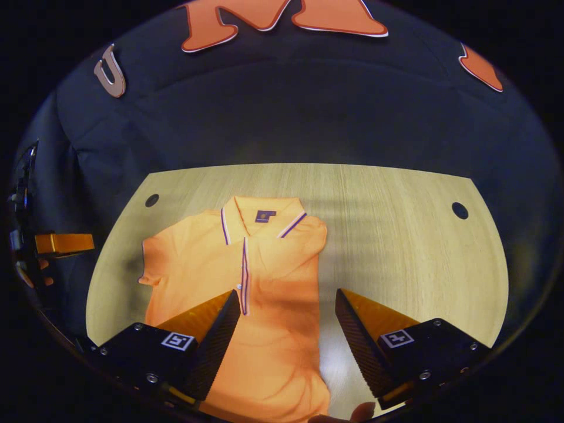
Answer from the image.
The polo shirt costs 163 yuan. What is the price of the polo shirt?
163 yuan
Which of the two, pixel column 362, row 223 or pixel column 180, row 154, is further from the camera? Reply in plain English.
Pixel column 180, row 154 is further away.
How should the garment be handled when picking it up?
Pinch the fabric gently and lift it slowly so it doesn't snag or stretch.
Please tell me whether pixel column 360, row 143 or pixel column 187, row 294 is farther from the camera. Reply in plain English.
Pixel column 360, row 143.
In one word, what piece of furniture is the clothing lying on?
Table
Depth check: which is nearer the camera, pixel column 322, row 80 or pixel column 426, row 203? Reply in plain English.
Pixel column 322, row 80 is the nearer one.
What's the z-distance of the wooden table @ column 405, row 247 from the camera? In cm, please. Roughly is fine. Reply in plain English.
Roughly 28 cm from the viewpoint.
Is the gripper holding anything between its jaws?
No, the jaws are open with nothing held between them.
